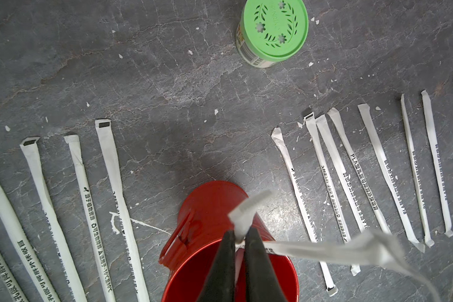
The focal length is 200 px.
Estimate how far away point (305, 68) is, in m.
0.26
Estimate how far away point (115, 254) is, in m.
0.22
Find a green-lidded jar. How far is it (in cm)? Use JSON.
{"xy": [271, 33], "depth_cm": 19.5}
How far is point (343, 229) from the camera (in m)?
0.28
